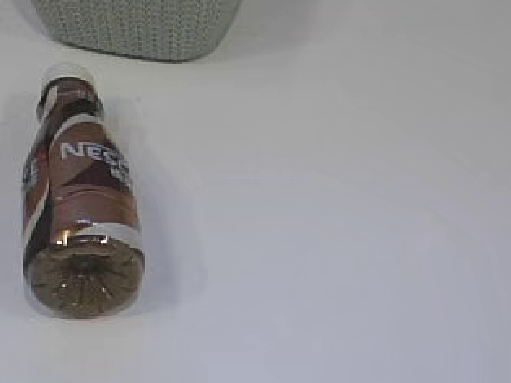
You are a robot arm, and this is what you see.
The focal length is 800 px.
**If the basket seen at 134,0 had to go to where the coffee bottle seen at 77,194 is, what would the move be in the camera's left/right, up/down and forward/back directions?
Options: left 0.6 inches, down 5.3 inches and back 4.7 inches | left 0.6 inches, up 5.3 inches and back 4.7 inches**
left 0.6 inches, down 5.3 inches and back 4.7 inches

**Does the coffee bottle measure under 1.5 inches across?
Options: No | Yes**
No

